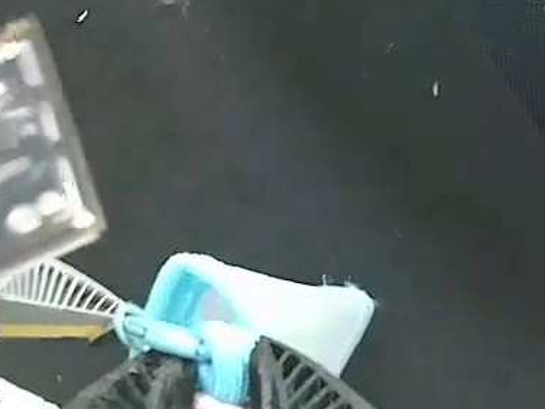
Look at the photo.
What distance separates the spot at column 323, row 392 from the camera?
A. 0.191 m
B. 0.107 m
B
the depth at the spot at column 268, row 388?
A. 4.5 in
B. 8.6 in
A
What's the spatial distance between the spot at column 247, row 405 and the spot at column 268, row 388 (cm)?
1.2 cm
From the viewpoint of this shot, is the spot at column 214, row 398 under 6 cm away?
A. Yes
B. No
B
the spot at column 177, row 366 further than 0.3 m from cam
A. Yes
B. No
B
